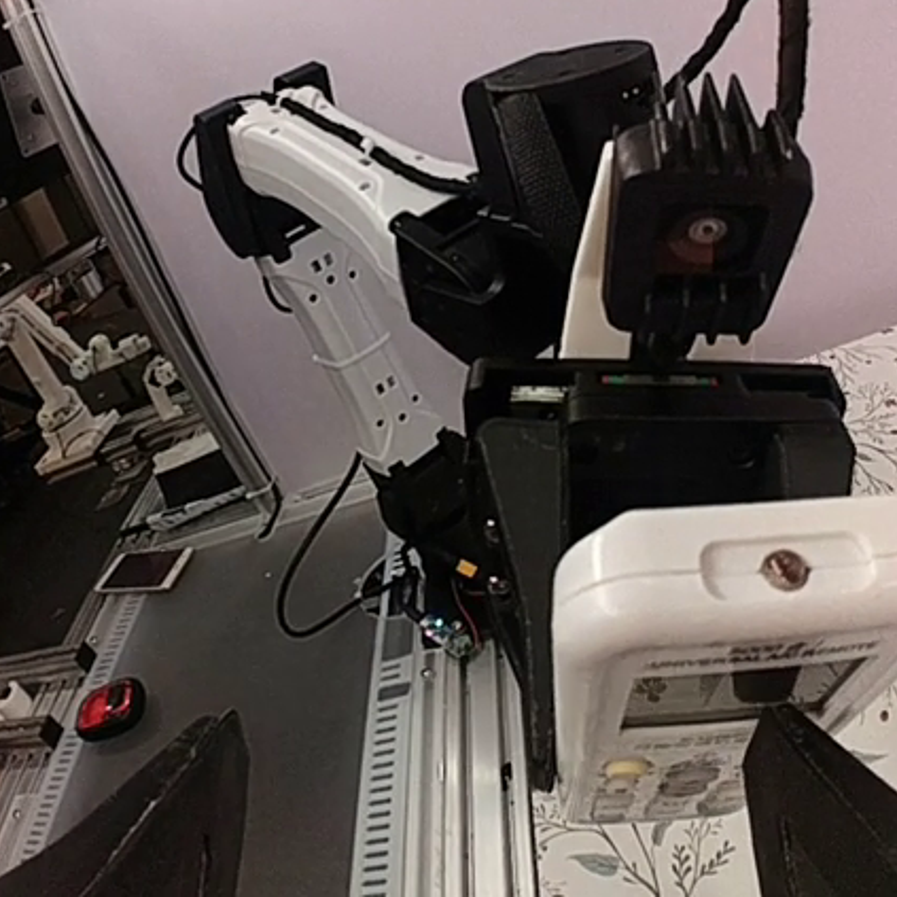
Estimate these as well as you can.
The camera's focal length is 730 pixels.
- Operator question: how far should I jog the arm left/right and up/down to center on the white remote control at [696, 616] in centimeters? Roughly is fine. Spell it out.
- right by two centimetres, then up by four centimetres
